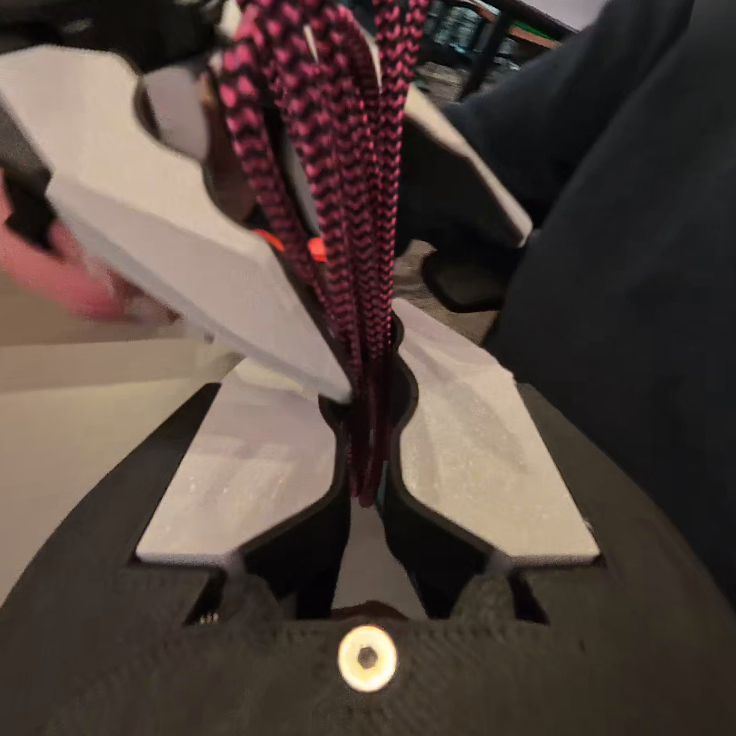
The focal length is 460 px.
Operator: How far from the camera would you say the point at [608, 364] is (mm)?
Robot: That's 278 millimeters.
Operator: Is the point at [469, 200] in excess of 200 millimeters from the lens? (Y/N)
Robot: N
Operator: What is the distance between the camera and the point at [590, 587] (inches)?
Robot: The camera is 2.4 inches from the point at [590, 587].
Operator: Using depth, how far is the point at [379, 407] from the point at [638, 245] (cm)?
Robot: Approximately 25.7 centimeters.
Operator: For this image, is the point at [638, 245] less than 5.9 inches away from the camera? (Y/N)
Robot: N
